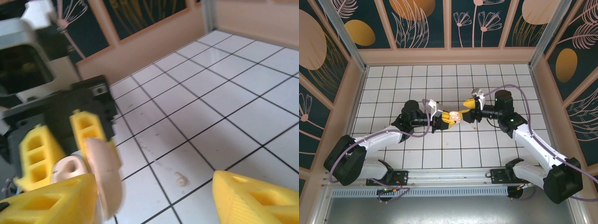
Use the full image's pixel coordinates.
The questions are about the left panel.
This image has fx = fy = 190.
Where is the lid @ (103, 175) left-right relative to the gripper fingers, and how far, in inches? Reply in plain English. The side-to-side move that centers the gripper on the lid @ (103, 175) is 1.1 in left.
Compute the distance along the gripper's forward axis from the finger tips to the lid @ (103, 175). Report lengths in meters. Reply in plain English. The forward offset of the lid @ (103, 175) from the gripper's fingertips along the approach axis is 0.007 m.
